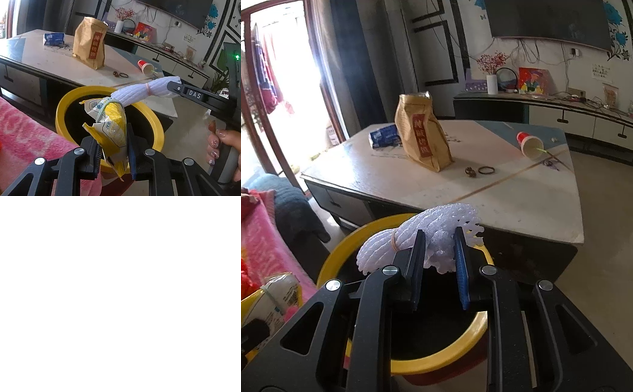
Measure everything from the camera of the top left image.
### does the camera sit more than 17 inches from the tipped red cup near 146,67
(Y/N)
Y.

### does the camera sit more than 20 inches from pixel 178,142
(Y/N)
Y.

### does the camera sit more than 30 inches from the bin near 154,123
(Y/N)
N.

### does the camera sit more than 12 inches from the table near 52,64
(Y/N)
Y.

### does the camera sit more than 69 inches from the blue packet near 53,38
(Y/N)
N.

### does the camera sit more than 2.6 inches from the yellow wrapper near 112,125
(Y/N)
Y.

